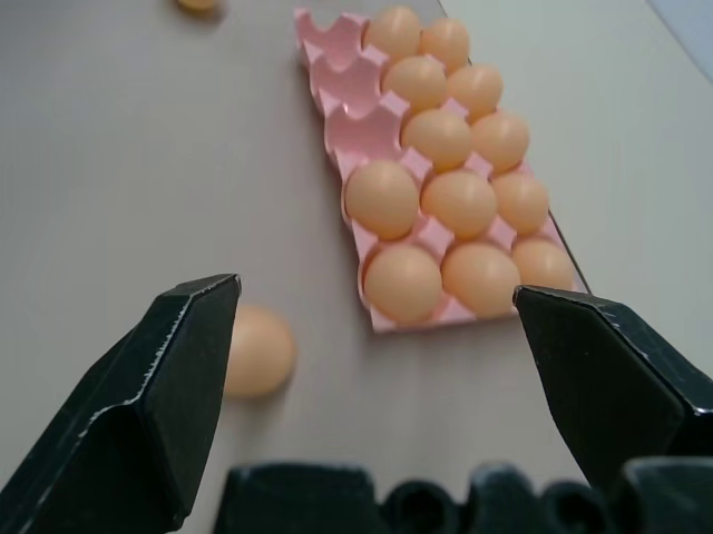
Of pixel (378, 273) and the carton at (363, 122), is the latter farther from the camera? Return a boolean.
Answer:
True
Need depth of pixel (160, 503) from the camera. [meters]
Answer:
0.065 m.
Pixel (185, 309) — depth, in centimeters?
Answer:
7.1 cm.
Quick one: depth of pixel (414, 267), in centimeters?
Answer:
20.8 cm.
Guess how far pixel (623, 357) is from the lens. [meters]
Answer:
0.066 m.
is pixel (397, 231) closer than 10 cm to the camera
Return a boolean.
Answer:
False
